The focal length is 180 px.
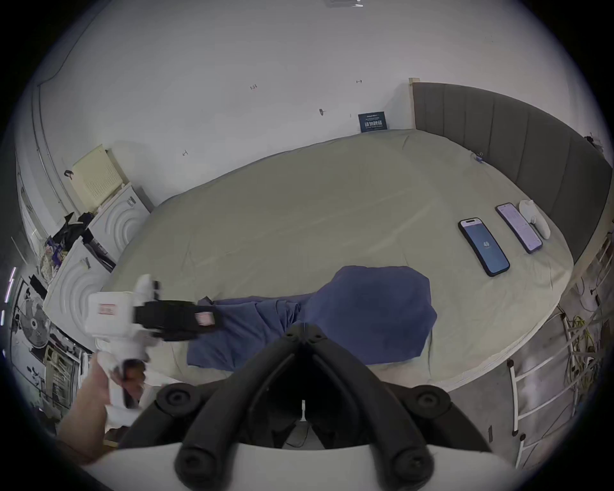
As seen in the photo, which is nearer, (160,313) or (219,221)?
(160,313)

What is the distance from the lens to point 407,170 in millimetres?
502

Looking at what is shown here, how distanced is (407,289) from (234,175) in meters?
1.061

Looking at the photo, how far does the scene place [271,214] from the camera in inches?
20.80

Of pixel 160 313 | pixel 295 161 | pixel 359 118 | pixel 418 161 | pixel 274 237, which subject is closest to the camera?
pixel 160 313

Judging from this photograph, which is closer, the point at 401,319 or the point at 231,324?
the point at 401,319

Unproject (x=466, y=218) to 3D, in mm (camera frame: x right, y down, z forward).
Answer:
(378, -64, 319)

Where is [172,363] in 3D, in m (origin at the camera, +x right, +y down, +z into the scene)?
(-0.299, 0.262, 0.274)

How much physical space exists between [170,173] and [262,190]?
1056 millimetres

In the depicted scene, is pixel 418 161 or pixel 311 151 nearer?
pixel 418 161

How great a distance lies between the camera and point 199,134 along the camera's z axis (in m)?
0.933

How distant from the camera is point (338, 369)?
54mm

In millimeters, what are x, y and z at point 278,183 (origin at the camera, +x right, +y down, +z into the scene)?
(-112, -243, 676)

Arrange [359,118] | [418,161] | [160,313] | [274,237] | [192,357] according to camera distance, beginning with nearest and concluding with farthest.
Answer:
[160,313]
[192,357]
[274,237]
[418,161]
[359,118]

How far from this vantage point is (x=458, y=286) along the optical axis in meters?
0.241

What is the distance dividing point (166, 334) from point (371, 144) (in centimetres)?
95.8

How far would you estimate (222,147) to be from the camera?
1.020 m

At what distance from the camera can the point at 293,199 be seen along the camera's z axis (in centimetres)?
55.2

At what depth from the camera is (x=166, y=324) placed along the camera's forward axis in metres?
0.160

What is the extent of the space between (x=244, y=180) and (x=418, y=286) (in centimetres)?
86.9

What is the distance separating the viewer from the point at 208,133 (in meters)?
0.940

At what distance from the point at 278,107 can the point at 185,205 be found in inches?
31.26

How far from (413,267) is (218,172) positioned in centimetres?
131.1
